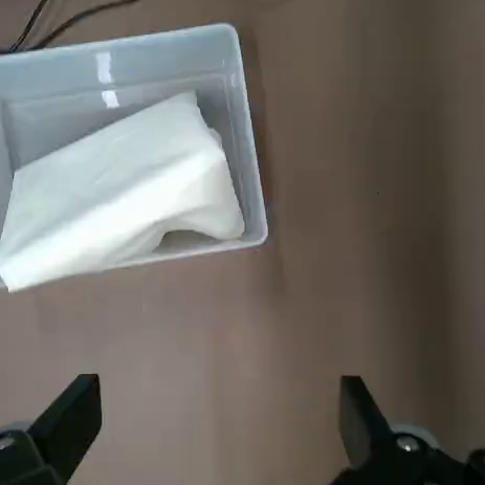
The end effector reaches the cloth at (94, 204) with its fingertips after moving 0.14 meters left, 0.06 meters up and 0.25 meters forward.
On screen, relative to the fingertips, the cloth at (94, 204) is higher.
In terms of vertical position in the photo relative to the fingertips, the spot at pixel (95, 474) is further down.
